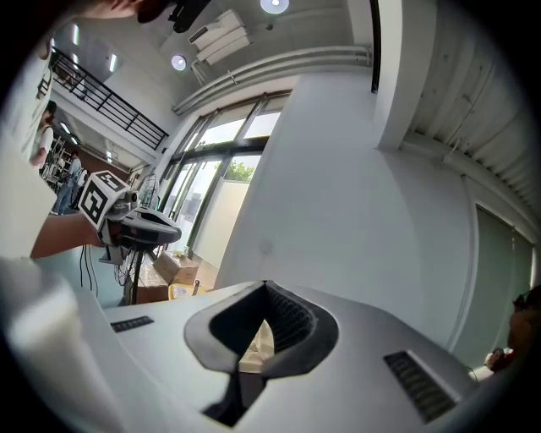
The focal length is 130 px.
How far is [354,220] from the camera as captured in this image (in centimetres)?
81.8

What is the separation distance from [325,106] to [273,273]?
1954mm

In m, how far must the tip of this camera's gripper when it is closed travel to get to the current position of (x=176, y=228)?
0.234

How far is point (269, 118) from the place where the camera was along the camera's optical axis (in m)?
1.938

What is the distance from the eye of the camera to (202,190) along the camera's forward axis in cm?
202.6

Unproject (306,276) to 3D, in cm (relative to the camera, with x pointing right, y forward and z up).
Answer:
(26.7, 84.0, -42.1)

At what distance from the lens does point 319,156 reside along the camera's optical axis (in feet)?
3.451

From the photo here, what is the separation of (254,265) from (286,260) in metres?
0.271

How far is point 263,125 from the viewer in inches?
75.71

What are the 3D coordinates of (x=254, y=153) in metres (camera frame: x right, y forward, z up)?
(-0.227, 1.830, 0.989)

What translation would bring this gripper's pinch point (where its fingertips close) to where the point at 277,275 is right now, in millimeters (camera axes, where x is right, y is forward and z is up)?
(74, 808, -382)

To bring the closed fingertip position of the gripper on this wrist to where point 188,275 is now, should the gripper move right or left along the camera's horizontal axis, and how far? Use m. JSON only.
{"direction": "left", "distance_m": 0.903}

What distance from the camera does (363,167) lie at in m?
0.878

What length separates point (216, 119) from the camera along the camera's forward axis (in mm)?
2763

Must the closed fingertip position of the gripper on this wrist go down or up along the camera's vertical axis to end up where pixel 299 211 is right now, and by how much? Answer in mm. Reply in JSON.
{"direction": "up", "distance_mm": 100}

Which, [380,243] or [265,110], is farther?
[265,110]

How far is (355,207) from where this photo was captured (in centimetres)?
83.6

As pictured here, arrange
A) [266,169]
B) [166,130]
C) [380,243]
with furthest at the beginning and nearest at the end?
[166,130] → [266,169] → [380,243]

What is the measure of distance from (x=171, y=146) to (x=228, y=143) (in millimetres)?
2393

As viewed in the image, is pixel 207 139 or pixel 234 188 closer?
pixel 234 188

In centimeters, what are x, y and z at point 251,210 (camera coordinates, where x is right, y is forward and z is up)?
(-15.8, 115.6, 7.0)

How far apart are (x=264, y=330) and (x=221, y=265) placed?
0.796 meters

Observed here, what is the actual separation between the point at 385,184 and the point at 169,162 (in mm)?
4623

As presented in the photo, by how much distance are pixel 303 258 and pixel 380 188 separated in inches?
32.27

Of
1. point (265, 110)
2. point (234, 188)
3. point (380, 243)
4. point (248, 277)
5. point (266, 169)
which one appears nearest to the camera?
point (380, 243)

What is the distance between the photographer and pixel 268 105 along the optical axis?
2139mm

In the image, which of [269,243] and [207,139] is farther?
[207,139]
